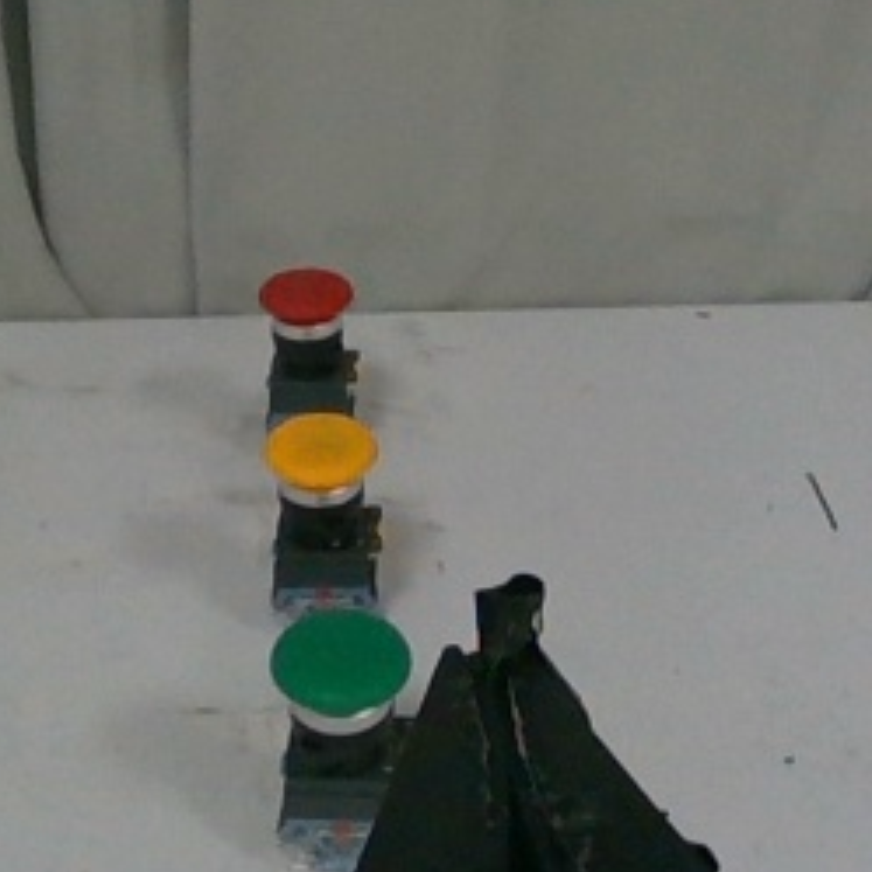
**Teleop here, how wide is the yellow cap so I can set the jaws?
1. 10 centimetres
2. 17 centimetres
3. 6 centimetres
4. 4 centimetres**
4

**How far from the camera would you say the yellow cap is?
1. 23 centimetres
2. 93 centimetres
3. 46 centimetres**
3

